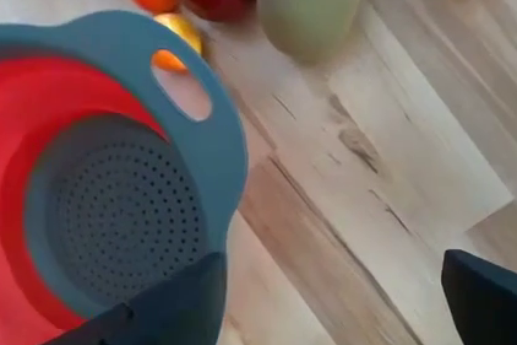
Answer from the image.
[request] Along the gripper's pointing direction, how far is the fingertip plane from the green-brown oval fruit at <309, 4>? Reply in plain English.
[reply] Projected onto the approach axis, the distance from the fingertips to the green-brown oval fruit at <309, 4> comes to 10.5 centimeters.
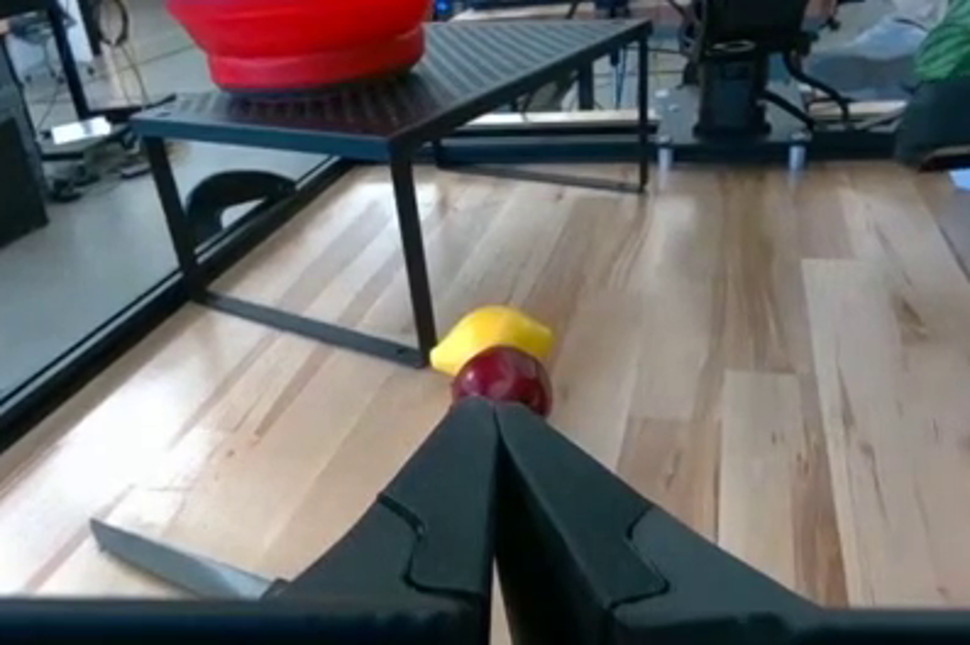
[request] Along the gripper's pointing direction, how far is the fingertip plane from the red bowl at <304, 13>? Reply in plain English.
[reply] Projected onto the approach axis, the distance from the fingertips to the red bowl at <304, 13> comes to 36.9 centimeters.
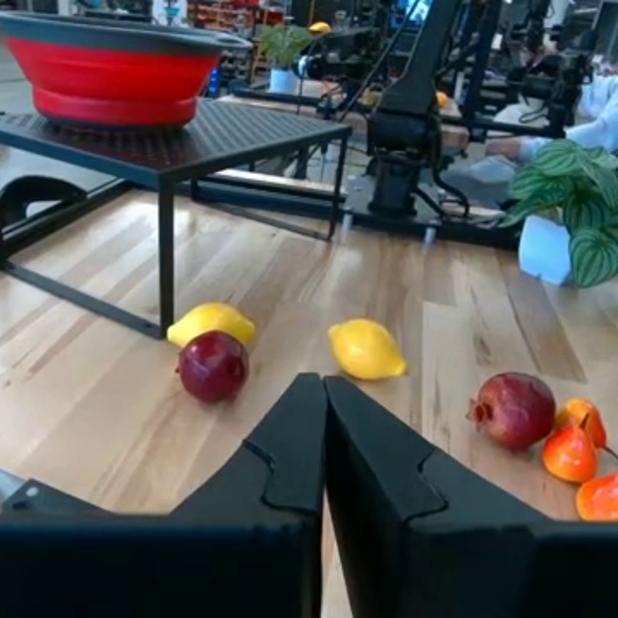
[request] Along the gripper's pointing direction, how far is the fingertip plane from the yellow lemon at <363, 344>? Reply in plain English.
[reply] Projected onto the approach axis, the distance from the fingertips to the yellow lemon at <363, 344> comes to 28.5 centimeters.
